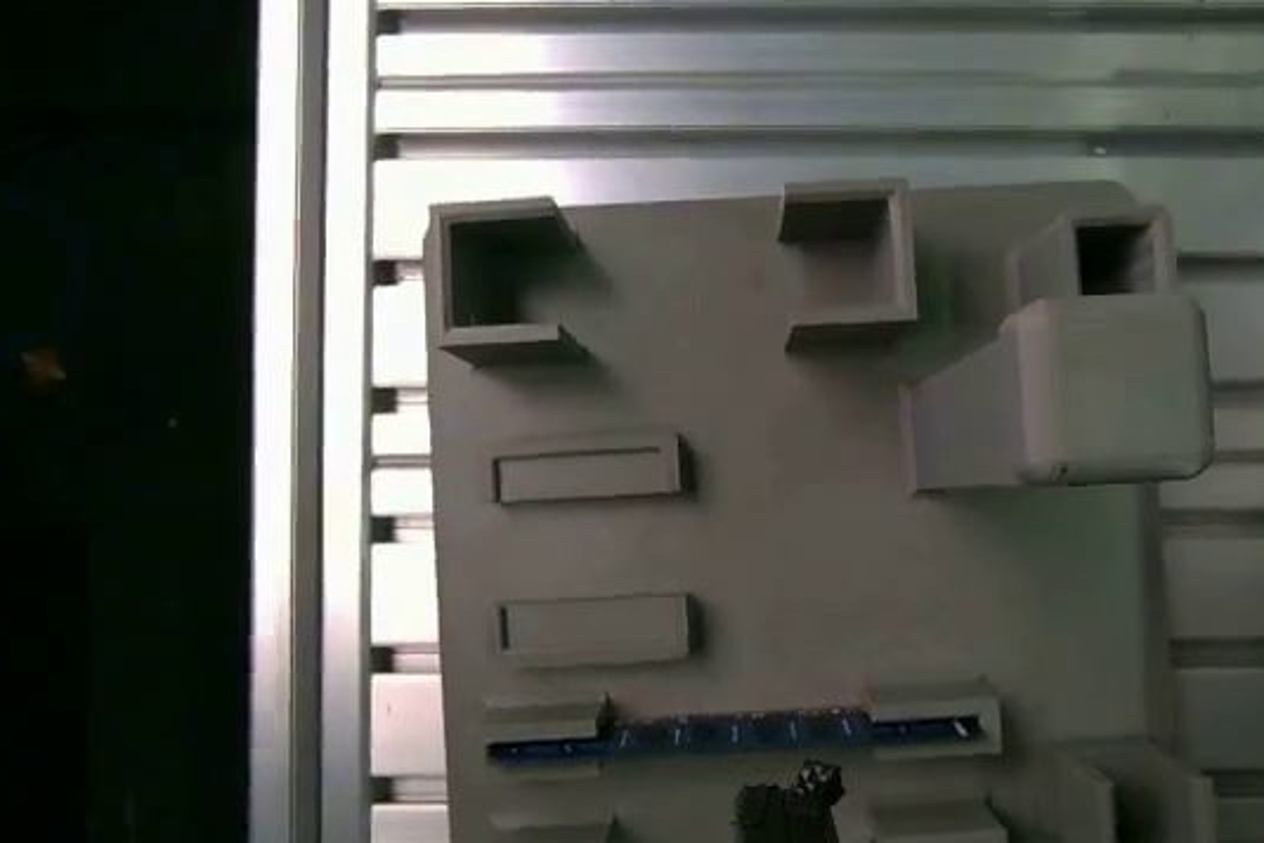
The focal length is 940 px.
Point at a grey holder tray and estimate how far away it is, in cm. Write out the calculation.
Pixel: (787, 464)
Endpoints: (437, 550), (1155, 533)
Size in pixels = √((1155 - 437)² + (550 - 533)²) = 718 px
Real size ≈ 21.5 cm
Distance from the camera = focal length · real size / size in pixels = 940 · 21.5 / 718 = 28.1 cm
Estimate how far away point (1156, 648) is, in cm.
27.8
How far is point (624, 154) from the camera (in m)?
0.290
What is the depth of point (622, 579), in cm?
27.7
